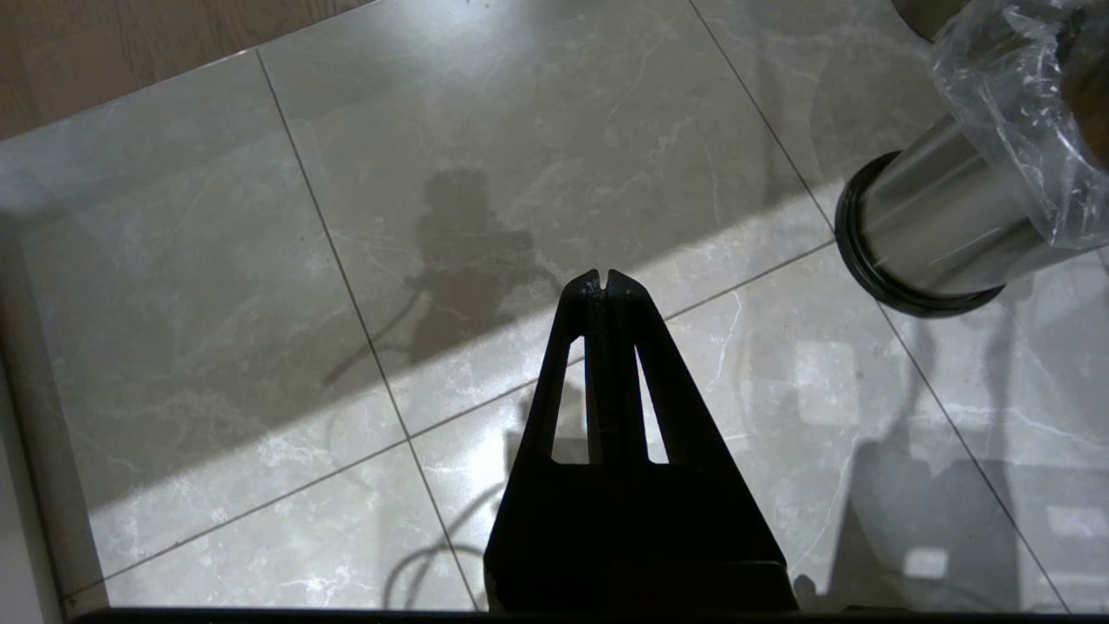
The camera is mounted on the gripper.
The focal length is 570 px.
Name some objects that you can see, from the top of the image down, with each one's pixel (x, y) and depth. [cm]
1. clear plastic bag: [1026, 82]; 45.5 cm
2. metal trash can: [1010, 184]; 46.6 cm

